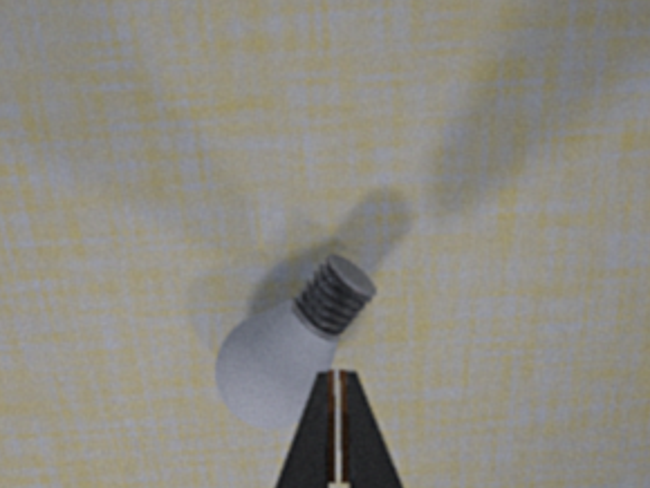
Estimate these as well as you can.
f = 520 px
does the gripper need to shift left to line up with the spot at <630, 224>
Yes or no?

No

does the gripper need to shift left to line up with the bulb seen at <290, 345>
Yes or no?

Yes

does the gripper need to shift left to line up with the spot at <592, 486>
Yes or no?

No

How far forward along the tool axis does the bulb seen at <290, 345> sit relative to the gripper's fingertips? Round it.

About 0.02 m

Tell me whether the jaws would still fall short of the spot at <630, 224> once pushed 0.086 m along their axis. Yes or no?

No

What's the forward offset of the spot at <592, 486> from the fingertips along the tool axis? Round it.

About 0.05 m

